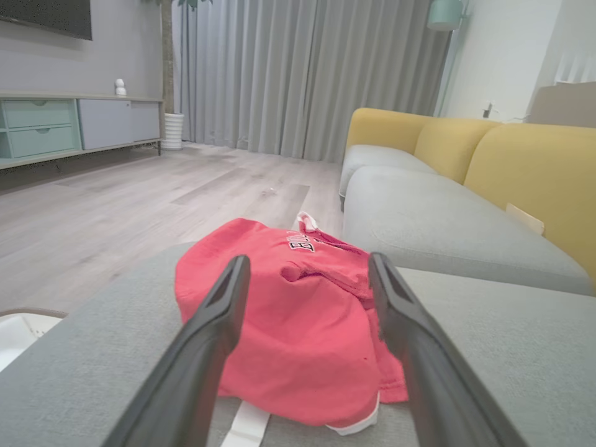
Give me the difference in range between the spot at pixel (233,114) and the spot at pixel (97,244), the first being farther. No need to be exact. Use a full sentence.
The range offset of the spot at pixel (233,114) beyond the spot at pixel (97,244) is 2.6 m.
what's the real distance the spot at pixel (468,64) to the spot at pixel (4,46)
No need to be exact. Use a full sentence.
Going straight from the spot at pixel (468,64) to the spot at pixel (4,46) covers 3.4 m.
depth of the spot at pixel (529,129)
No need to be exact. Use a full sentence.
The spot at pixel (529,129) lies at roughly 1.2 m from the camera.
Is the camera more than 3 m away from the spot at pixel (4,46)?
No.
how far apart the spot at pixel (233,114) and the spot at pixel (529,129)
No need to be exact. Use a full sentence.
The estimated distance from the spot at pixel (529,129) to the spot at pixel (233,114) is 3.3 m.
How far away does the spot at pixel (573,28) sit from the point where this was shot? No need to be exact. Use a full sentence.
Seen from the camera, the spot at pixel (573,28) lies at a depth of 1.5 m.
The spot at pixel (468,64) is how far from the camera? No need to be exact. Use a full sentence.
Seen from the camera, the spot at pixel (468,64) lies at a depth of 2.6 m.
Find the distance between the spot at pixel (69,161) and the camera. No need to be exact. Use a full sentence.
Looking through the camera, the spot at pixel (69,161) is about 2.3 m away.
